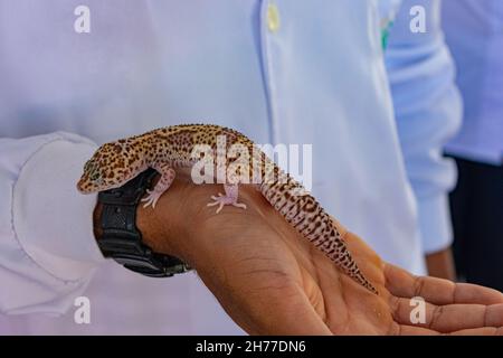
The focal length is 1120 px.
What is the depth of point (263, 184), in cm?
65.8
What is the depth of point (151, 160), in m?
0.68
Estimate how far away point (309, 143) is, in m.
0.75
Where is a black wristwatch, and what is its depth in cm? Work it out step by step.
Location: (127, 232)
Edges: (114, 189), (151, 276)
Size in pixels = sqrt((151 - 114)**2 + (276 - 189)**2) = 95 px
True size ~ 5.3 cm
Depth = focal length * true size / size in pixels = 1120 * 5.3 / 95 = 62.5 cm
